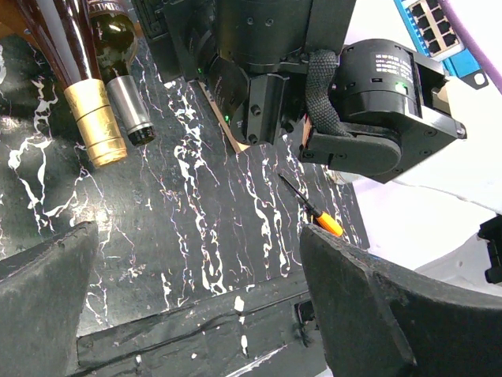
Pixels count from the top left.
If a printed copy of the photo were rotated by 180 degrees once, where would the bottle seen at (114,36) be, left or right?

right

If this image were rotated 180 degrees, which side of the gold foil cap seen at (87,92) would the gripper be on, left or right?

left

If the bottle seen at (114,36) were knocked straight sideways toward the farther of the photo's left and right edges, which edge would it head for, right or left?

right

